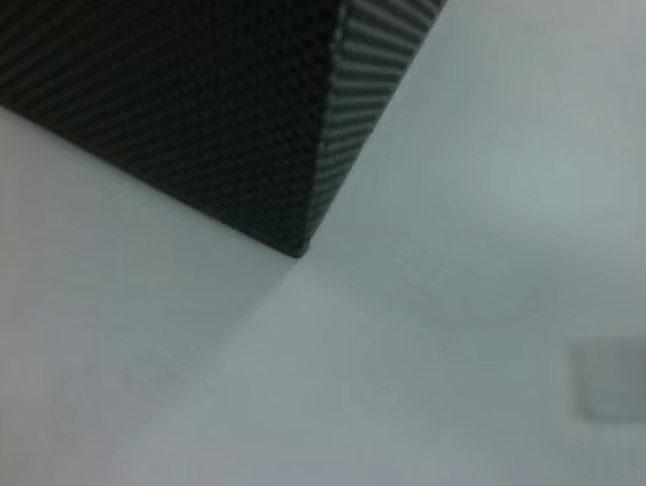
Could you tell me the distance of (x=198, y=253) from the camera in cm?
22.3

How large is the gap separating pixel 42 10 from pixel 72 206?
0.055 meters

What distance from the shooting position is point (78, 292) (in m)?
0.219

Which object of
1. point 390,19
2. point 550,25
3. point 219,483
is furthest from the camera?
point 550,25

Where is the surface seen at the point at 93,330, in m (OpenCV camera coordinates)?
(-0.043, 0.016, 0.216)

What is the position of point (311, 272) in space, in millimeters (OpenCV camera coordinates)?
(-2, 6, 223)

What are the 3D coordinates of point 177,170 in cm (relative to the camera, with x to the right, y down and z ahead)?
(-2.7, -1.3, 21.1)

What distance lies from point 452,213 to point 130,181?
0.211 ft

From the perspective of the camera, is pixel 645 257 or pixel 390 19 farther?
pixel 645 257

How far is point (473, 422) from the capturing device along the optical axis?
0.704ft

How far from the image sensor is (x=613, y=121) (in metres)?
0.237

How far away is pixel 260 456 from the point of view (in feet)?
0.690

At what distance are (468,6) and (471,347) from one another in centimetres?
7.6

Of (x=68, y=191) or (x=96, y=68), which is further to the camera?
(x=68, y=191)

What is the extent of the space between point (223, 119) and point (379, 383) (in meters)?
0.063

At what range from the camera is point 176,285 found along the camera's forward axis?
220 mm

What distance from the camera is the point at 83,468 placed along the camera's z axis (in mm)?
208

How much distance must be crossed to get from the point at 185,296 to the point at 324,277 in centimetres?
2.7

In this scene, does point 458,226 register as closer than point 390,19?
No

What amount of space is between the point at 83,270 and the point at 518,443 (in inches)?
3.47

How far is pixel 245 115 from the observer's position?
178 mm

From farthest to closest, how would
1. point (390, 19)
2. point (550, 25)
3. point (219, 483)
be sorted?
1. point (550, 25)
2. point (219, 483)
3. point (390, 19)

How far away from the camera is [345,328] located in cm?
21.9
